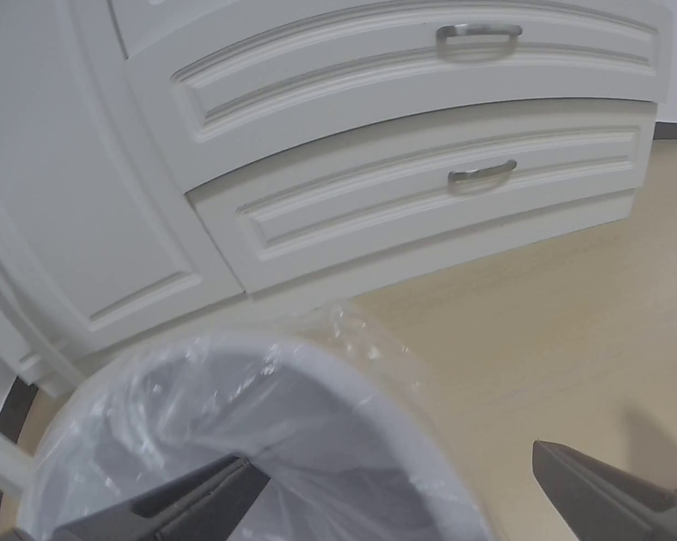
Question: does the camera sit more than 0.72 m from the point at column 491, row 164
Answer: No.

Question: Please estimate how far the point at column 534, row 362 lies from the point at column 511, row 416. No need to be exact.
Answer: About 0.08 m.

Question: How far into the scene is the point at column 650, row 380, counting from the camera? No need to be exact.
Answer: About 0.19 m.

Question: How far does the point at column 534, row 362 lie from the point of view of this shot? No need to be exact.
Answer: About 0.28 m.

